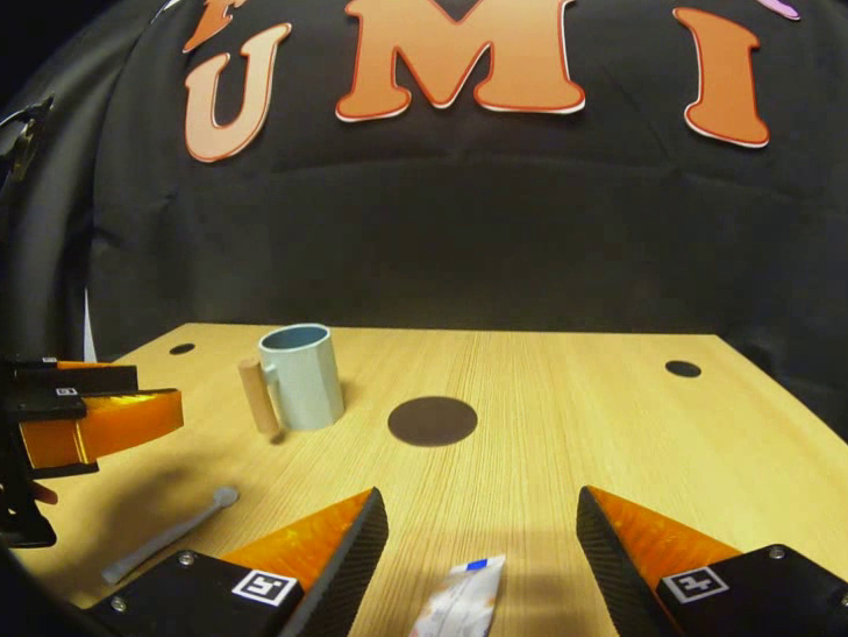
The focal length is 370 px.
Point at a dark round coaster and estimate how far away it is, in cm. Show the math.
Pixel: (434, 420)
Endpoints: (389, 421), (476, 421)
Span in the image = 476 - 389 = 87 px
Real span ≈ 8.5 cm
Depth = focal length × real span / span in the image = 370 × 8.5 / 87 = 36.1 cm
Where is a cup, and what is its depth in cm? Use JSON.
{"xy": [290, 380], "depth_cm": 30.5}
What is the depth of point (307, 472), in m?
0.275
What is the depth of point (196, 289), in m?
0.630
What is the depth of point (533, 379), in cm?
43.4
